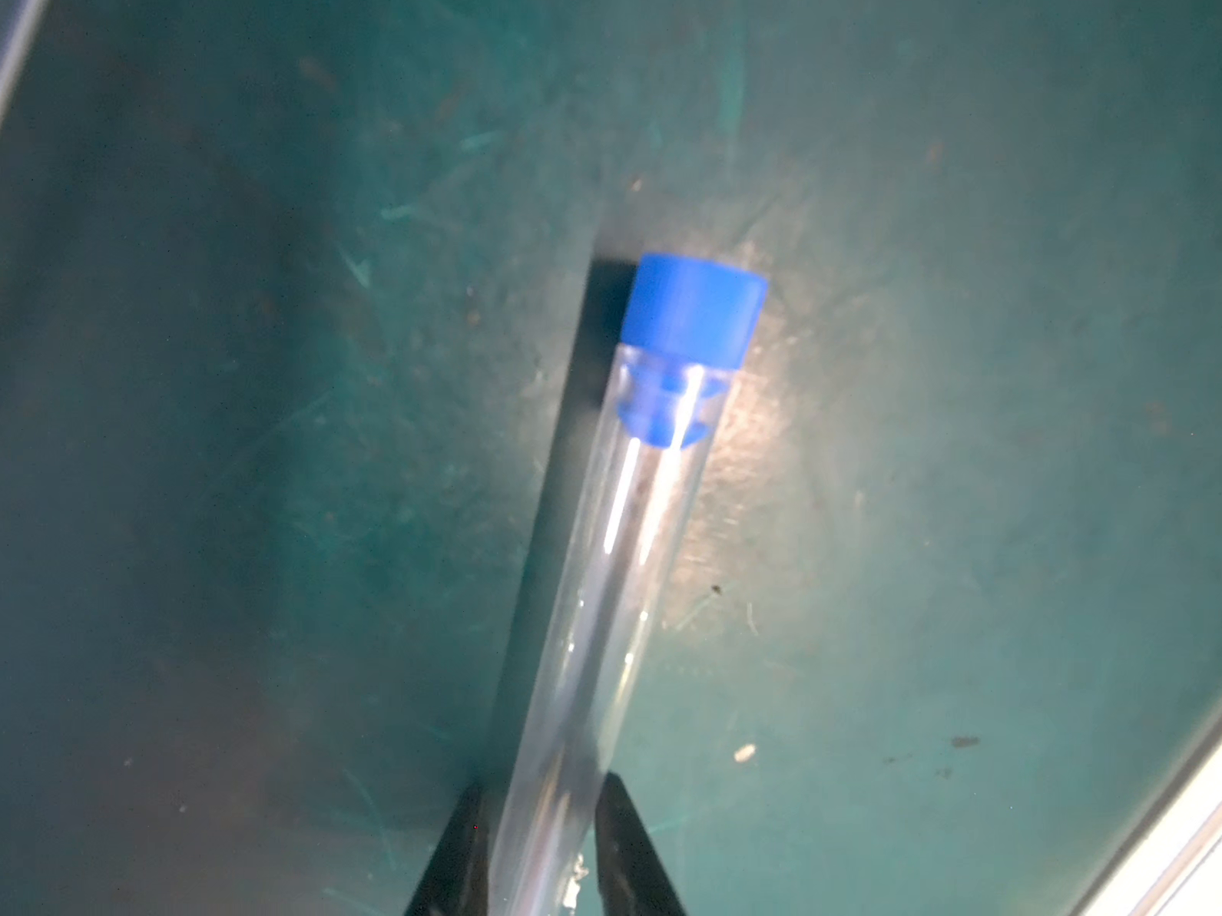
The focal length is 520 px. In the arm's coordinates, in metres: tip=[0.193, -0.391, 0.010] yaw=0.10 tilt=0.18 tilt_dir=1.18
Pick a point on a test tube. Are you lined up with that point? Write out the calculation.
Test tube: pixel (671, 342)
Spot straight below the gripper: (545, 769)
Gap right in the image ~ 0.014 m
Gap up in the image ~ 0.073 m
Image right, in the arm's axes = (cos(yaw), sin(yaw)) = (cos(0.10), sin(0.10)) = (0.995, 0.100)
Image up, in the arm's axes = (-sin(yaw), cos(yaw)) = (-0.100, 0.995)
Move = gap right * image right + gap up * image up = 0.014 * (0.995, 0.100) + 0.073 * (-0.100, 0.995) = (0.007, 0.074) m
Target = tip + move = (0.193, -0.391) + (0.007, 0.074) = (0.200, -0.317) m
Distance to move = sqrt(0.007**2 + 0.074**2) = 0.074 m
Lined up (within 0.02 m)? 0.074 >= 0.02, so no
